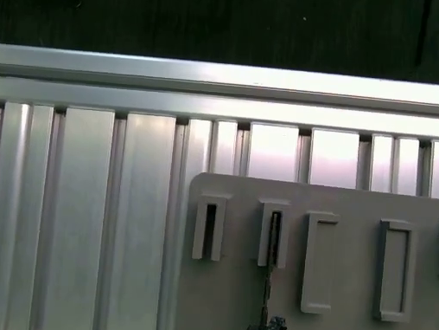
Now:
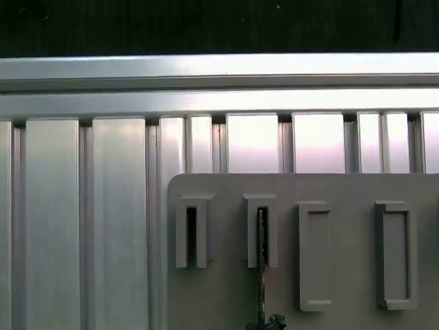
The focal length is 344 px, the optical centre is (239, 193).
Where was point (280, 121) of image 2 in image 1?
[300, 134]
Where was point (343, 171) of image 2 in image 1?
[354, 186]
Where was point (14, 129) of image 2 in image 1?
[55, 114]
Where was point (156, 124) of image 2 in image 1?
[185, 124]
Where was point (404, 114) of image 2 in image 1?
[417, 141]
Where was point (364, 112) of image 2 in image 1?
[379, 134]
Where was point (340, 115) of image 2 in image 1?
[357, 135]
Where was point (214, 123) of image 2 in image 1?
[239, 129]
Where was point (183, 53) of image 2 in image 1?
[207, 54]
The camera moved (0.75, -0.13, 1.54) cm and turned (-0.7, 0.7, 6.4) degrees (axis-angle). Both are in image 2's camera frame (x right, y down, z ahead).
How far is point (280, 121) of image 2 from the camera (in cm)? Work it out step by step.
Match in image 1: (300, 134)
Lens distortion: small
Corrected for the turn = (300, 134) rotated by (0.7, -0.7, -6.4) degrees = (289, 124)
Shift in x = 289 - 280 = 9 px, too small to triangulate
Estimated depth ~ 20.8 cm
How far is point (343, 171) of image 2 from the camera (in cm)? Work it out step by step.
Match in image 1: (354, 186)
Lens distortion: small
Corrected for the turn = (354, 186) rotated by (0.7, -0.7, -6.4) degrees = (348, 169)
Shift in x = 348 - 343 = 5 px, too small to triangulate
Estimated depth ~ 20.4 cm
